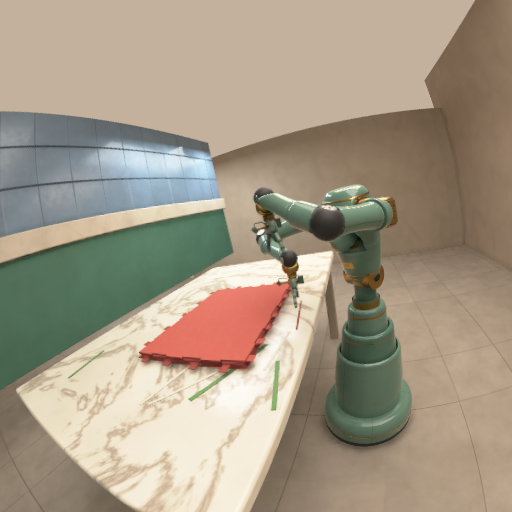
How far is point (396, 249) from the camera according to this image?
3661mm

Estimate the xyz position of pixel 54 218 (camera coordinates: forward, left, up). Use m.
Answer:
(1.312, 1.405, 0.261)

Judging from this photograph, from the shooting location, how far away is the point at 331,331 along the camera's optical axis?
1.921 metres

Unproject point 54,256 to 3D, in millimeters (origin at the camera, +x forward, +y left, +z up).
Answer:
(1292, 1368, -3)

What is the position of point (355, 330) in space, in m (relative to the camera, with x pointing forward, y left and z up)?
(0.925, -0.407, -0.304)

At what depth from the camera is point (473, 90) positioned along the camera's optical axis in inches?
66.40

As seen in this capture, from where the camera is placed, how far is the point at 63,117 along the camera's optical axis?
1321mm

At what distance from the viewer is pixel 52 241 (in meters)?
1.260

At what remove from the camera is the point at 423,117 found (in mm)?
2923

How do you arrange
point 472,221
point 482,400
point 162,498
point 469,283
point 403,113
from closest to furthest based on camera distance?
point 162,498
point 482,400
point 469,283
point 472,221
point 403,113

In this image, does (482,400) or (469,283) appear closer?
(482,400)

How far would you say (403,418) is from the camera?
84.4 centimetres

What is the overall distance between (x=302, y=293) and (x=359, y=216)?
643mm

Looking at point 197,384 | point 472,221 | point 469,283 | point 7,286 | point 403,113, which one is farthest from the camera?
point 403,113

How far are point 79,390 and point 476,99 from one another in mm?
4232

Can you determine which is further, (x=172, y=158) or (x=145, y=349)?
(x=172, y=158)

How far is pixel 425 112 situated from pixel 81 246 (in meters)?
4.832

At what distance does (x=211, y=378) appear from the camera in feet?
2.151

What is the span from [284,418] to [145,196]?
89.53 inches

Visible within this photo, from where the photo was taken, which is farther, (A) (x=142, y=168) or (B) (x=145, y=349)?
(A) (x=142, y=168)

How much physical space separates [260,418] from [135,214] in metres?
2.027

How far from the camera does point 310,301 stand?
1.051 metres

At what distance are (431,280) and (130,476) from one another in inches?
123.73
